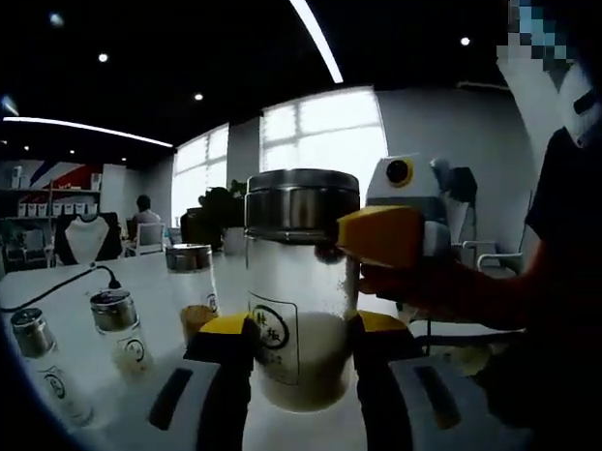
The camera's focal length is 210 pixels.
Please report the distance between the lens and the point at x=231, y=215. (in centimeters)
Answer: 93.4 centimeters, roughly.
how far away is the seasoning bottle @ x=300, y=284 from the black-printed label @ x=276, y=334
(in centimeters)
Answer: Close to 2.8 centimeters.
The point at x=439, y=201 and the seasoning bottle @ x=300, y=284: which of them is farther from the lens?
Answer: The point at x=439, y=201.
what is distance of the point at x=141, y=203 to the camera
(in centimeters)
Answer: Somewhere near 205.3 centimeters.
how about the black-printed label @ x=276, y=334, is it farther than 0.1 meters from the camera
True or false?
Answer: False.
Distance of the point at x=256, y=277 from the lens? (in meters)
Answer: Somewhere near 0.085 meters.
